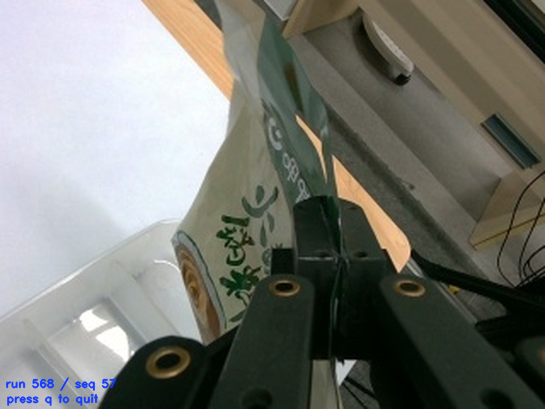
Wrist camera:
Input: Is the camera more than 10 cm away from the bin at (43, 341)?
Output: Yes.
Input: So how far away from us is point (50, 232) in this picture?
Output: 27.2 cm.
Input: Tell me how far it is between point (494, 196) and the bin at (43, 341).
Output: 179.6 cm.
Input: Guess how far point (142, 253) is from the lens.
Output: 26.5 cm.
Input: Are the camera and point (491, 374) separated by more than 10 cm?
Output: No.
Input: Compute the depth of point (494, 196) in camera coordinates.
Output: 161.3 cm.
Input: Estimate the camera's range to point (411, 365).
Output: 5.5 cm.
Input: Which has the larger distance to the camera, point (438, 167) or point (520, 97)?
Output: Point (438, 167).
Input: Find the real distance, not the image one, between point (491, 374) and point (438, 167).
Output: 169.5 cm.
